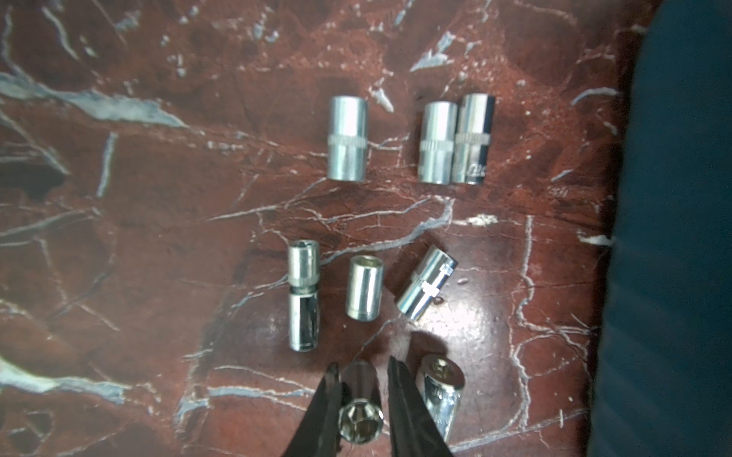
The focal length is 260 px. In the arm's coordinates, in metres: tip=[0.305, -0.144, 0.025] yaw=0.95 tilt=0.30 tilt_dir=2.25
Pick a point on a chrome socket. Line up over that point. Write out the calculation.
Chrome socket: at (435, 269)
Going straight down, the gripper lands at: (365, 372)
Offset right in the image ≈ 0.024 m
Offset up in the image ≈ 0.037 m
Image right, in the arm's axes = (cos(yaw), sin(yaw)) = (cos(0.95), sin(0.95)) = (0.582, 0.813)
Image up, in the arm's axes = (-sin(yaw), cos(yaw)) = (-0.813, 0.582)
Move = offset right × image right + offset up × image up = 0.024 × (0.582, 0.813) + 0.037 × (-0.813, 0.582) = (-0.016, 0.041) m
Target = tip + move = (0.305, -0.144) + (-0.016, 0.041) = (0.289, -0.103) m
Distance to move = √((-0.016)² + 0.041²) = 0.044 m
Already lined up (within 0.02 m)? 0.044 ≥ 0.02, so no
